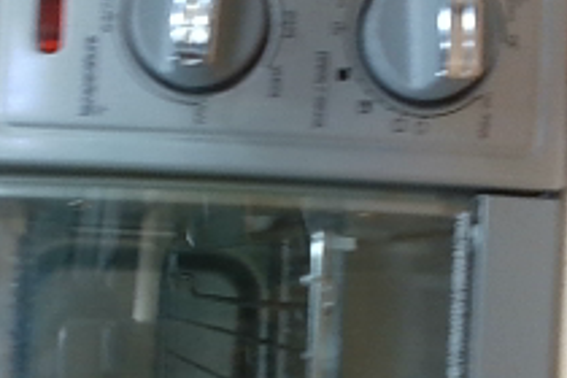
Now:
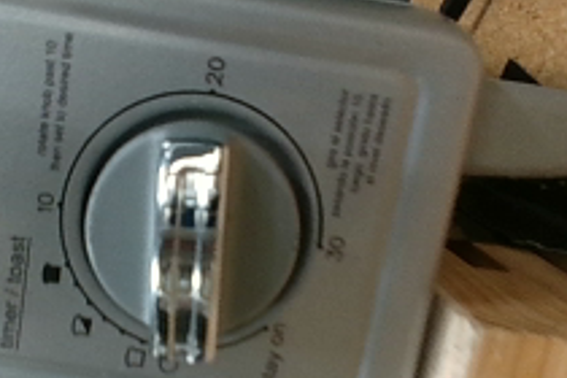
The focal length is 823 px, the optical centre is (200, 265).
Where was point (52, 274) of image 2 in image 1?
[342, 74]
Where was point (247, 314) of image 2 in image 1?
[471, 80]
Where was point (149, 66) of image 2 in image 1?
out of view
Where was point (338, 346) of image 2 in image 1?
[523, 106]
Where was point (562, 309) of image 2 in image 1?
out of view
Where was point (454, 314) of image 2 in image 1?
out of view
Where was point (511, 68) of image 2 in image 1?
hidden
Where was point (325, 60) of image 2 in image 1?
out of view
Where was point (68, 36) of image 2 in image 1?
out of view
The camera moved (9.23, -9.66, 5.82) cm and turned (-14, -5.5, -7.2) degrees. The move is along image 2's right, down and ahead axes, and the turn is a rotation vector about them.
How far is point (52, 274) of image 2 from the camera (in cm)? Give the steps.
Same point in image 1: (342, 74)
Lens distortion: small
Without the rotation = (342, 74) rotated by (14, 5.5, 7.2) degrees = (482, -135)
Parallax in x = 482 − 52 = 430 px
Pixels from centre = 482 − 200 = 282 px
Depth = (focal length × move right − pixels from centre × move ahead) ÷ parallax = (823 × 9.23 − 282 × 5.82) ÷ 430 = (7596.29 − 1641.24) ÷ 430 = 5955.05 ÷ 430 = 13.8 cm
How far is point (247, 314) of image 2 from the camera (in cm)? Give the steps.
Same point in image 1: (471, 80)
Lens distortion: small
Without the rotation = (471, 80) rotated by (14, 5.5, 7.2) degrees = (628, -114)
Parallax in y = -114 − 314 = -428 px
Pixels from centre = -114 − 265 = -379 px
Depth = (focal length × move down − pixels from centre × move ahead) ÷ parallax = (823 × (-9.66) − (-379) × 5.82) ÷ (-428) = (-7950.18 − (-2205.78)) ÷ (-428) = -5744.4 ÷ (-428) = 13.4 cm
